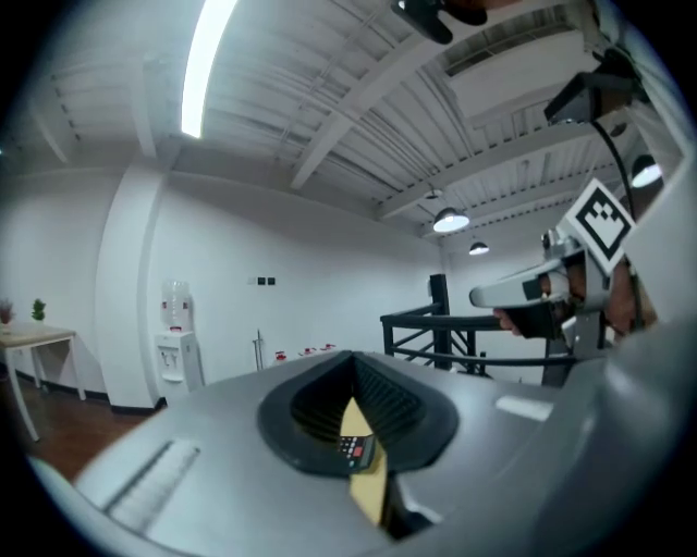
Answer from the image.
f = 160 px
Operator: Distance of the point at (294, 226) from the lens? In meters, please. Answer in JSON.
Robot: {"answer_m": 2.030}
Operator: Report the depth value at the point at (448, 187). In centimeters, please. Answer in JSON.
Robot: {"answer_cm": 214.3}
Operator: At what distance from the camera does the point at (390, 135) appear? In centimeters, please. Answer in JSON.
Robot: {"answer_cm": 152.4}
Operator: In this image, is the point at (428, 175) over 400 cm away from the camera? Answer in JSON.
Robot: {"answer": false}
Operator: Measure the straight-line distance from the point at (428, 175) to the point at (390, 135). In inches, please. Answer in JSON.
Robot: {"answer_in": 41.9}
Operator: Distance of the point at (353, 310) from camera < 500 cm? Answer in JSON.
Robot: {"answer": true}
